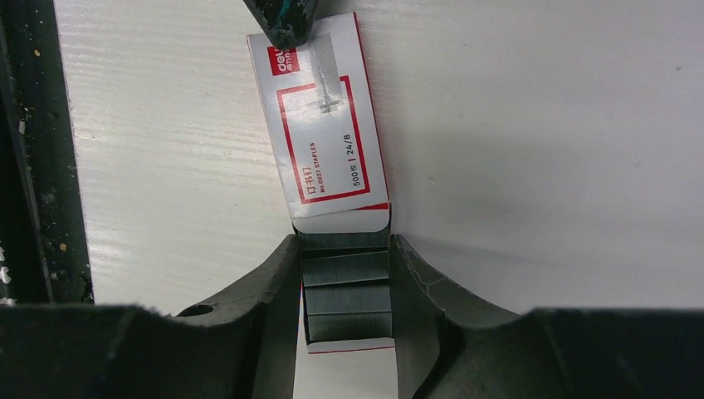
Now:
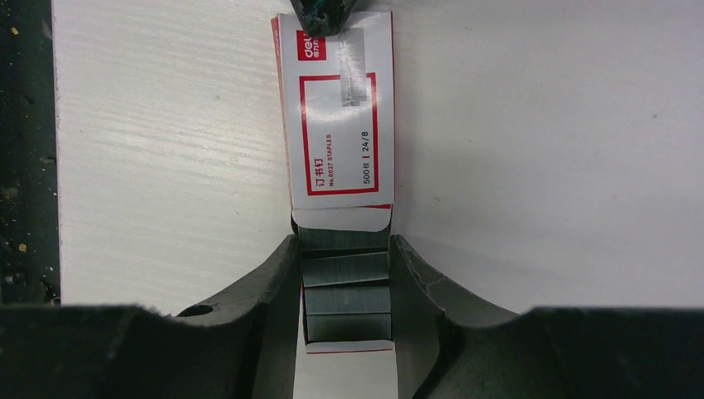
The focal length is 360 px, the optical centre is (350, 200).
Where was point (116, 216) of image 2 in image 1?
[130, 214]
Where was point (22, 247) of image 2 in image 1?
[63, 246]
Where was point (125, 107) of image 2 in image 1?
[127, 111]
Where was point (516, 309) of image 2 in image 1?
[533, 294]
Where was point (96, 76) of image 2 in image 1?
[100, 85]
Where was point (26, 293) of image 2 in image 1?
[69, 288]
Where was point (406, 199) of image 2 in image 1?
[400, 182]
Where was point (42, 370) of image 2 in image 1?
on the gripper
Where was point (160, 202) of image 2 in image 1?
[166, 198]
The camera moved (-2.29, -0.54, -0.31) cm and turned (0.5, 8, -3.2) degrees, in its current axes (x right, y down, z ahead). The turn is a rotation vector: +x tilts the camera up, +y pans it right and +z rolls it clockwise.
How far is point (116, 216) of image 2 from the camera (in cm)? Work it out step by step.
In image 1: (130, 214)
Lens distortion: small
Without the rotation = (130, 214) rotated by (-0.5, -8, 3.2) degrees = (53, 204)
Parallax in x = 53 - 116 = -63 px
Pixels from centre = 53 - 350 = -297 px
Depth = (focal length · move right - pixels from centre · move ahead) / parallax = (360 · (-2.29) - (-297) · (-0.31)) / (-63) = (-824.4 - 92.07) / (-63) = -916.47 / (-63) = 14.5 cm
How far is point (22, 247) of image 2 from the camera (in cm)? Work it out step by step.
In image 1: (63, 246)
Lens distortion: small
Without the rotation = (63, 246) rotated by (-0.5, -8, 3.2) degrees = (-33, 236)
Parallax in x = -33 - 22 = -55 px
Pixels from centre = -33 - 350 = -383 px
Depth = (focal length · move right - pixels from centre · move ahead) / parallax = (360 · (-2.29) - (-383) · (-0.31)) / (-55) = (-824.4 - 118.73) / (-55) = -943.13 / (-55) = 17.1 cm
